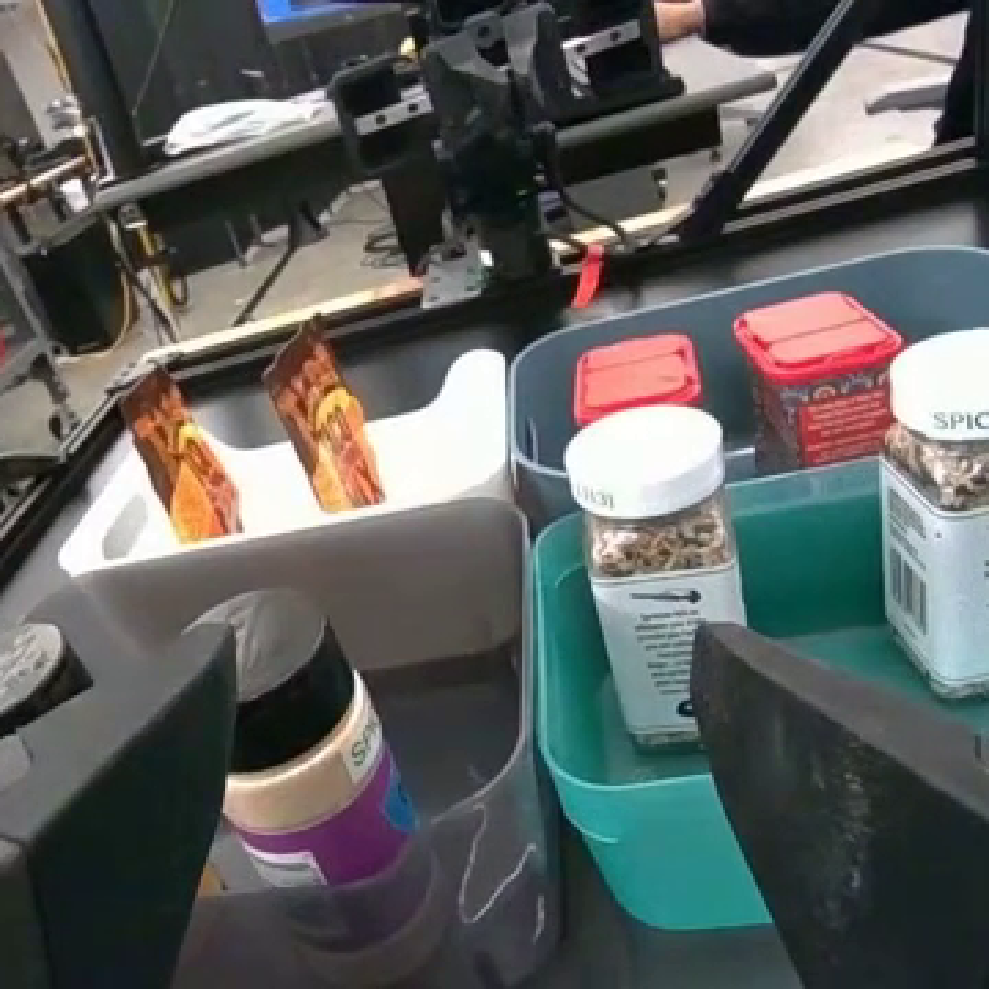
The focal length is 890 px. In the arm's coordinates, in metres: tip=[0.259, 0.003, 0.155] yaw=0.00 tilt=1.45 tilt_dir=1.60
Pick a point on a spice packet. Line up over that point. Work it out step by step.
Spice packet: pixel (320, 413)
Going straight down, the gripper lands: below the image
Offset right in the image ≈ -0.060 m
Offset up in the image ≈ 0.280 m
Image right, in the arm's axes = (cos(yaw), sin(yaw)) = (cos(0.00), sin(0.00)) = (1.000, 0.000)
Image up, in the arm's axes = (-sin(yaw), cos(yaw)) = (0.000, 1.000)
Move = offset right × image right + offset up × image up = -0.060 × (1.000, 0.000) + 0.280 × (0.000, 1.000) = (-0.060, 0.280) m
Goal = tip + move = (0.259, 0.003) + (-0.060, 0.280) = (0.199, 0.283) m
Distance to move = √((-0.060)² + 0.280²) = 0.286 m
Lined up to begin with (within 0.02 m)? 0.286 ≥ 0.02, so no
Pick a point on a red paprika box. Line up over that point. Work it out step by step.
Red paprika box: pixel (638, 372)
Going straight down, the gripper lands: below the image
Offset right in the image ≈ 0.073 m
Offset up in the image ≈ 0.252 m
Image right, in the arm's axes = (cos(yaw), sin(yaw)) = (cos(0.00), sin(0.00)) = (1.000, 0.000)
Image up, in the arm's axes = (-sin(yaw), cos(yaw)) = (0.000, 1.000)
Move = offset right × image right + offset up × image up = 0.073 × (1.000, 0.000) + 0.252 × (0.000, 1.000) = (0.073, 0.252) m
Goal = tip + move = (0.259, 0.003) + (0.073, 0.252) = (0.332, 0.255) m
Distance to move = √(0.073² + 0.252²) = 0.262 m
Lined up to begin with (within 0.02 m)? 0.262 ≥ 0.02, so no
